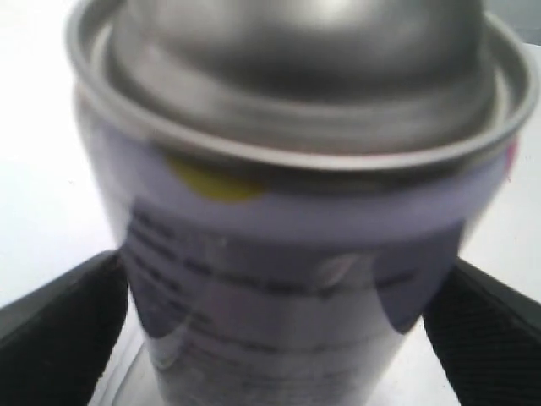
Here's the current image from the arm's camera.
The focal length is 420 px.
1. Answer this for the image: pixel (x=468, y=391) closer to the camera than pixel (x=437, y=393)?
Yep
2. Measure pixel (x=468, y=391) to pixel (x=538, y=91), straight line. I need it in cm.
32.2
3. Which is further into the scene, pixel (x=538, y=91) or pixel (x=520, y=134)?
pixel (x=538, y=91)
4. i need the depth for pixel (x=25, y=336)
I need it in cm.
7.0
